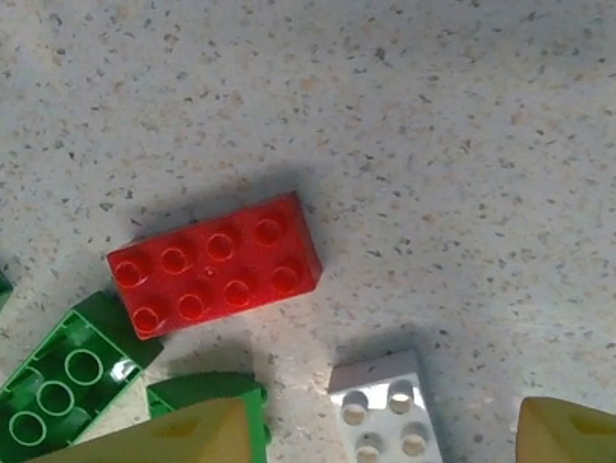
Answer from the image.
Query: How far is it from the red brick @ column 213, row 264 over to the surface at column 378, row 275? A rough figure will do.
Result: 6 cm
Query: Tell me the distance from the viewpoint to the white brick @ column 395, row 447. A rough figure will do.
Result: 20 cm
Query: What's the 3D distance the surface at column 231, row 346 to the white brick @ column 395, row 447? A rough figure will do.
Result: 7 cm
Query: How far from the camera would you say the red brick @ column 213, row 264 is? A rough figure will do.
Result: 20 cm
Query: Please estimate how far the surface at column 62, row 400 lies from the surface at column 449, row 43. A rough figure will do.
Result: 18 cm
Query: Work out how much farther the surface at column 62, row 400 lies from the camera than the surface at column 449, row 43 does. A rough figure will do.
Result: 3 cm
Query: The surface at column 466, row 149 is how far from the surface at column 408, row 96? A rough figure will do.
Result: 3 cm
